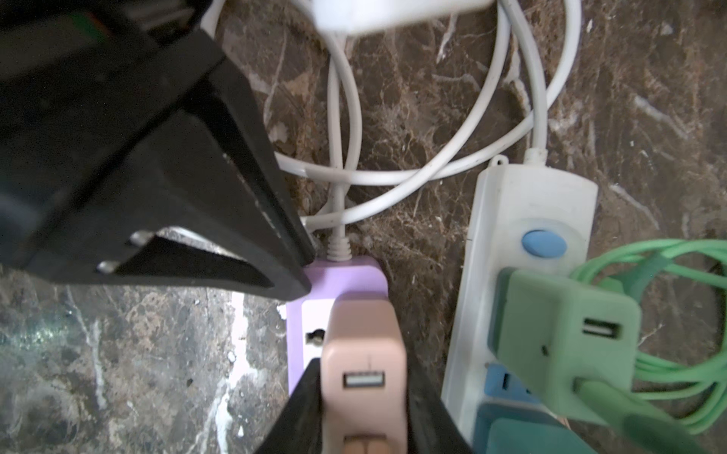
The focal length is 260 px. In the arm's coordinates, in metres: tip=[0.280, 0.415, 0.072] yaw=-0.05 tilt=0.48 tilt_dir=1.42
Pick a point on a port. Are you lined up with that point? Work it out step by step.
Port: at (372, 379)
Going straight down, the gripper lands at: (360, 370)
Offset right in the image ~ 0.002 m
Offset up in the image ~ 0.008 m (measured parallel to the ground, though from here the point appears below the landing spot)
Image right, in the arm's axes = (cos(yaw), sin(yaw)) = (cos(-0.05), sin(-0.05)) = (0.999, -0.050)
Image up, in the arm's axes = (-sin(yaw), cos(yaw)) = (0.050, 0.999)
Move = offset right * image right + offset up * image up = 0.002 * (0.999, -0.050) + 0.008 * (0.050, 0.999) = (0.002, 0.008) m
New position = tip + move = (0.280, 0.415) + (0.002, 0.008) = (0.282, 0.423) m
Length of the move = sqrt(0.002**2 + 0.008**2) = 0.008 m
Lined up (within 0.02 m)? 0.008 < 0.02, so yes
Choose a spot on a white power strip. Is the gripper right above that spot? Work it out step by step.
White power strip: at (534, 209)
Going straight down, the gripper lands at: (360, 370)
Offset right in the image ~ 0.086 m
Offset up in the image ~ 0.057 m
Image right, in the arm's axes = (cos(yaw), sin(yaw)) = (cos(-0.05), sin(-0.05)) = (0.999, -0.050)
Image up, in the arm's axes = (-sin(yaw), cos(yaw)) = (0.050, 0.999)
Move = offset right * image right + offset up * image up = 0.086 * (0.999, -0.050) + 0.057 * (0.050, 0.999) = (0.089, 0.053) m
New position = tip + move = (0.280, 0.415) + (0.089, 0.053) = (0.369, 0.468) m
Length of the move = sqrt(0.089**2 + 0.053**2) = 0.104 m
Lined up (within 0.02 m)? 0.104 >= 0.02, so no
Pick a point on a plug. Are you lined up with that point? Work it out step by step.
Plug: at (564, 328)
Going straight down, the gripper lands at: (360, 370)
Offset right in the image ~ 0.065 m
Offset up in the image ~ 0.018 m
Image right, in the arm's axes = (cos(yaw), sin(yaw)) = (cos(-0.05), sin(-0.05)) = (0.999, -0.050)
Image up, in the arm's axes = (-sin(yaw), cos(yaw)) = (0.050, 0.999)
Move = offset right * image right + offset up * image up = 0.065 * (0.999, -0.050) + 0.018 * (0.050, 0.999) = (0.066, 0.015) m
New position = tip + move = (0.280, 0.415) + (0.066, 0.015) = (0.346, 0.430) m
Length of the move = sqrt(0.066**2 + 0.015**2) = 0.068 m
Lined up (within 0.02 m)? 0.068 >= 0.02, so no
